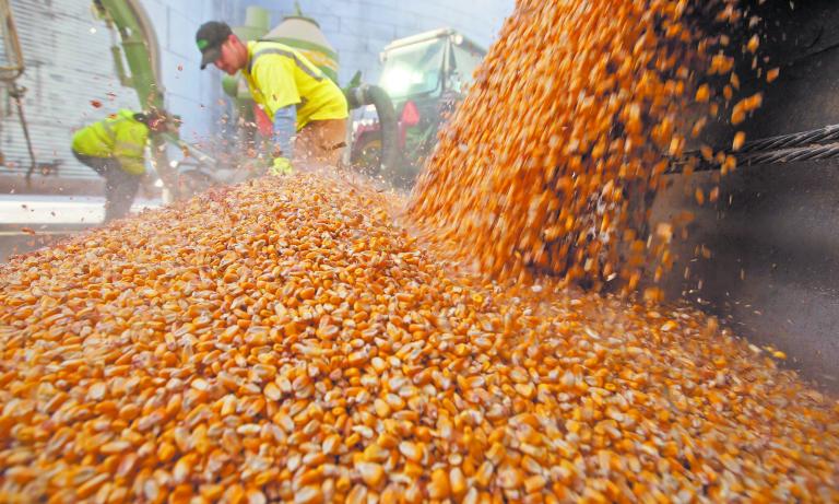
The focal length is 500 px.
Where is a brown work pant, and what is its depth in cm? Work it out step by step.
Position in the image: (321, 141)
Opposite edges: (294, 154), (345, 130)
Size in pixels = √((345 - 294)² + (154 - 130)²) = 56 px
Real size ≈ 30.0 cm
Depth = focal length · real size / size in pixels = 500 · 30.0 / 56 = 267.9 cm
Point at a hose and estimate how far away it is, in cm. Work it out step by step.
Position in the image: (383, 119)
Opposite edges: (364, 84), (398, 164)
Size in pixels = √((398 - 364)² + (164 - 84)²) = 87 px
Real size ≈ 54.7 cm
Depth = focal length · real size / size in pixels = 500 · 54.7 / 87 = 314.4 cm
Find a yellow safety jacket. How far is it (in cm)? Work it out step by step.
Position in the image: (292, 84)
Opposite edges: (248, 57), (346, 117)
Size in pixels = √((346 - 248)² + (117 - 57)²) = 115 px
Real size ≈ 57.3 cm
Depth = focal length · real size / size in pixels = 500 · 57.3 / 115 = 249.1 cm
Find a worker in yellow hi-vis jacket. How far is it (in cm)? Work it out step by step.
Position in the image: (283, 94)
Opposite edges: (210, 21), (340, 152)
Size in pixels = √((340 - 210)² + (152 - 21)²) = 185 px
Real size ≈ 94.2 cm
Depth = focal length · real size / size in pixels = 500 · 94.2 / 185 = 254.6 cm
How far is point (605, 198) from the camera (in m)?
1.407
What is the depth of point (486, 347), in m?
1.161
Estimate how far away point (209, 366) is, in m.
1.067
